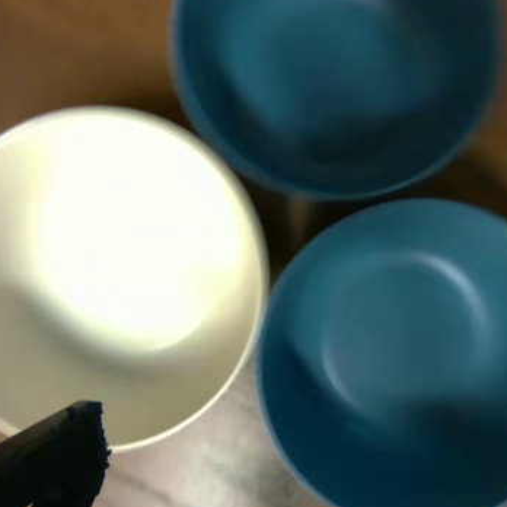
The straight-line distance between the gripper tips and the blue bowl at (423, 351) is 22.0 cm.
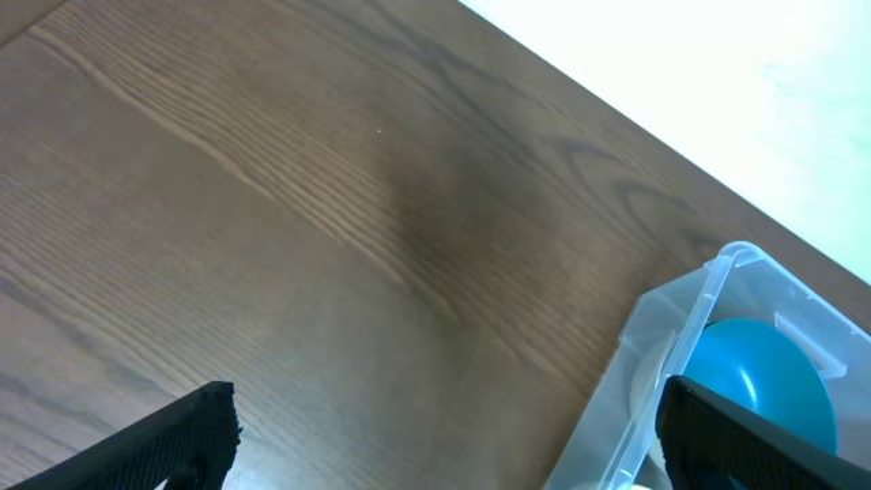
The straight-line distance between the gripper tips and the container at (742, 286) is 42.1 cm.
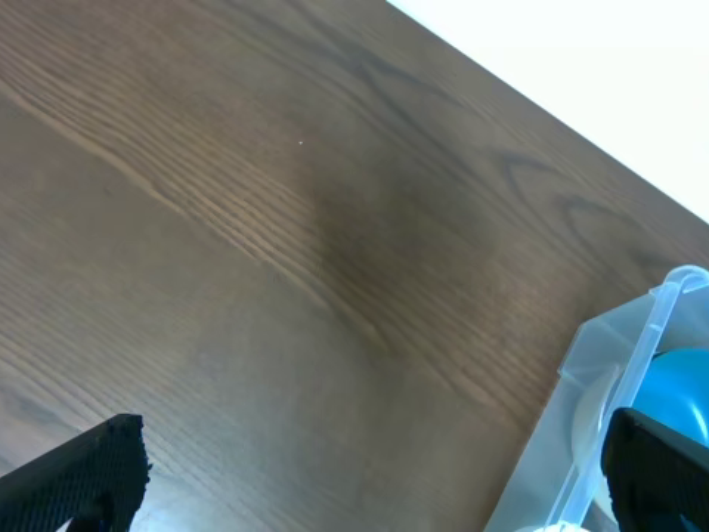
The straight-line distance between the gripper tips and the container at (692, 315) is 42.4 cm.
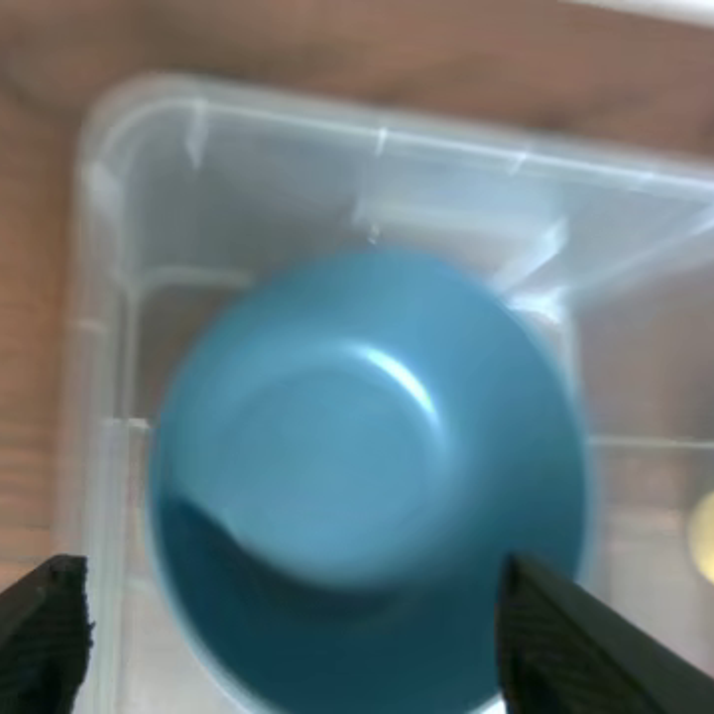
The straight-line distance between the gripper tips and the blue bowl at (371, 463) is 21.5 cm.
